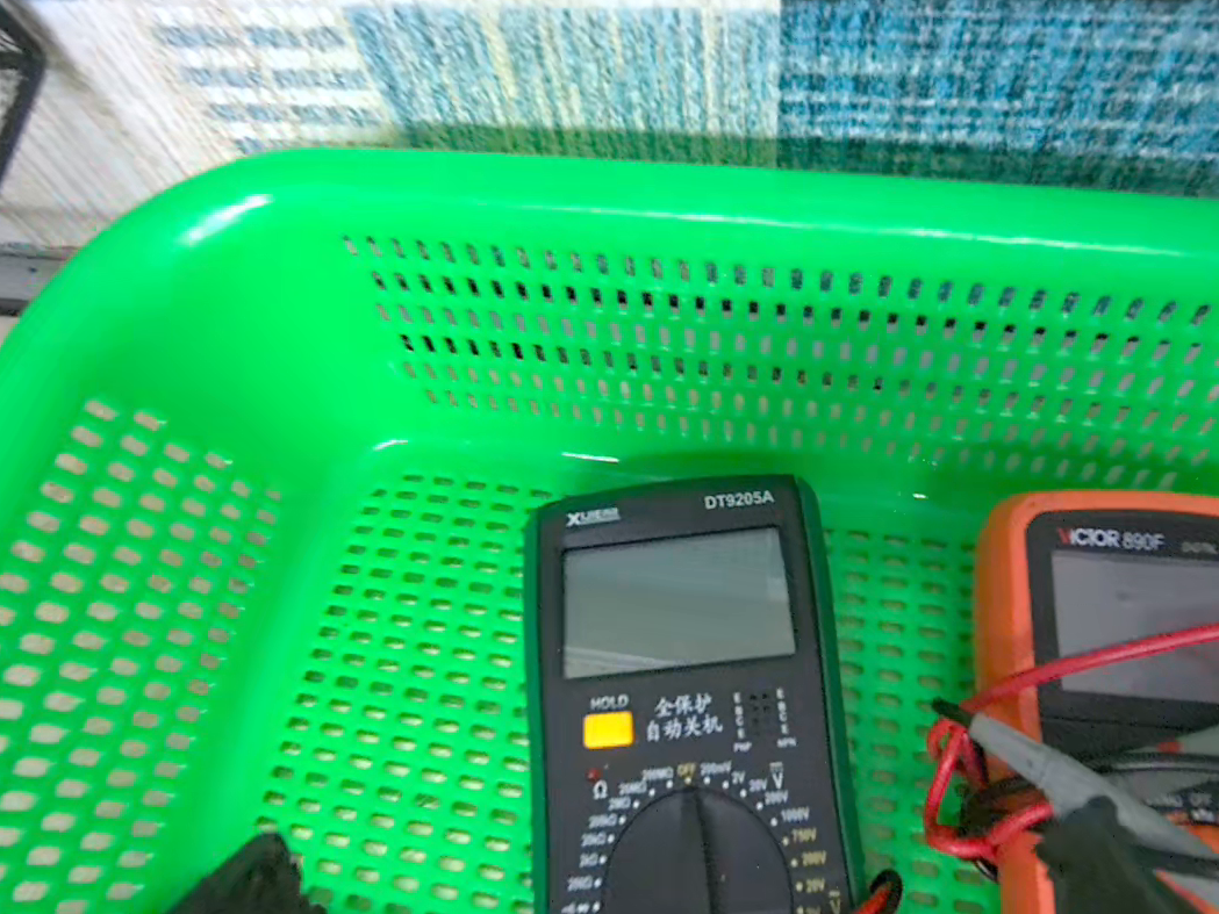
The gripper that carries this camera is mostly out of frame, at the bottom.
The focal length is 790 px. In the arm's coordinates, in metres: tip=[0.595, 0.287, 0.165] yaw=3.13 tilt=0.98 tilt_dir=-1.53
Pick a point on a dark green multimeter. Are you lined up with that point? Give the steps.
Dark green multimeter: at (679, 614)
Spot straight below the gripper: (715, 901)
Error right in the image ≈ -0.009 m
Error up in the image ≈ 0.065 m
Image right, in the arm's axes = (cos(yaw), sin(yaw)) = (cos(3.13), sin(3.13)) = (-1.000, 0.012)
Image up, in the arm's axes = (-sin(yaw), cos(yaw)) = (-0.012, -1.000)
Move = error right × image right + error up × image up = -0.009 × (-1.000, 0.012) + 0.065 × (-0.012, -1.000) = (0.008, -0.065) m
New position = tip + move = (0.595, 0.287) + (0.008, -0.065) = (0.603, 0.222) m
Length of the move = √(0.008² + (-0.065)²) = 0.065 m
Lined up (within 0.02 m)? 0.065 ≥ 0.02, so no
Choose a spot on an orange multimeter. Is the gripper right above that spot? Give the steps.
Orange multimeter: at (1168, 591)
Spot straight below the gripper: (715, 901)
Error right in the image ≈ 0.114 m
Error up in the image ≈ 0.063 m
Image right, in the arm's axes = (cos(yaw), sin(yaw)) = (cos(3.13), sin(3.13)) = (-1.000, 0.012)
Image up, in the arm's axes = (-sin(yaw), cos(yaw)) = (-0.012, -1.000)
Move = error right × image right + error up × image up = 0.114 × (-1.000, 0.012) + 0.063 × (-0.012, -1.000) = (-0.115, -0.062) m
New position = tip + move = (0.595, 0.287) + (-0.115, -0.062) = (0.480, 0.225) m
Length of the move = √((-0.115)² + (-0.062)²) = 0.131 m
Lined up (within 0.02 m)? 0.131 ≥ 0.02, so no
